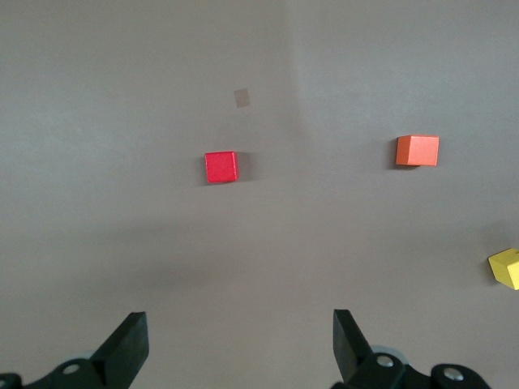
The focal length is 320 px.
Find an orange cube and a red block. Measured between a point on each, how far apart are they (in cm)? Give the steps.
Orange cube: at (417, 150), depth ~ 51.1 cm
Red block: at (220, 162), depth ~ 51.4 cm
Offset in the image plane ~ 32.1 cm
Depth offset = 51.4 - 51.1 = 0.3 cm
Straight-line distance = sqrt(offset in the image plane**2 + depth offset**2) = sqrt(32.1**2 + 0.3**2) = 32.1 cm
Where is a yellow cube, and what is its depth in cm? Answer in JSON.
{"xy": [503, 262], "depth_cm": 54.8}
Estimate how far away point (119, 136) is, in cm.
54.8
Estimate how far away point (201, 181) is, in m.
0.56
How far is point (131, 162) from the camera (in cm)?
55.4
